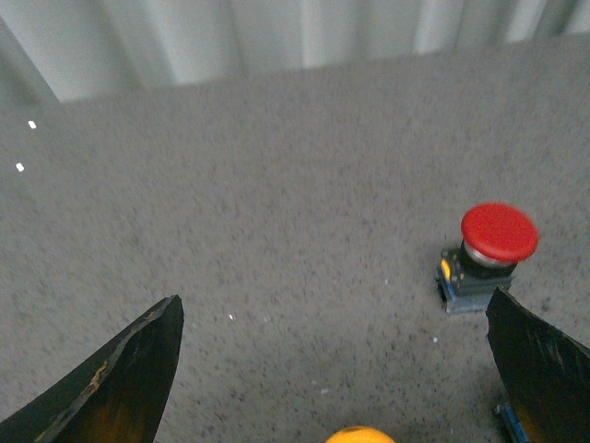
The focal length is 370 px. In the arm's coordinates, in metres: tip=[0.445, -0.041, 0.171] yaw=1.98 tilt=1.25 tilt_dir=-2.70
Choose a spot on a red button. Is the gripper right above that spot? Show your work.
Red button: pixel (498, 230)
Where the gripper would land: (331, 430)
Gap right in the picture ≈ 0.093 m
Gap up in the picture ≈ 0.075 m
Picture right, in the arm's axes = (cos(yaw), sin(yaw)) = (cos(1.98), sin(1.98)) = (-0.398, 0.917)
Picture up, in the arm's axes = (-sin(yaw), cos(yaw)) = (-0.917, -0.398)
Move = gap right · picture right + gap up · picture up = 0.093 · (-0.398, 0.917) + 0.075 · (-0.917, -0.398) = (-0.106, 0.055) m
Goal = tip + move = (0.445, -0.041) + (-0.106, 0.055) = (0.339, 0.014) m
Length of the move = √((-0.106)² + 0.055²) = 0.119 m
Lined up (within 0.02 m)? 0.119 ≥ 0.02, so no
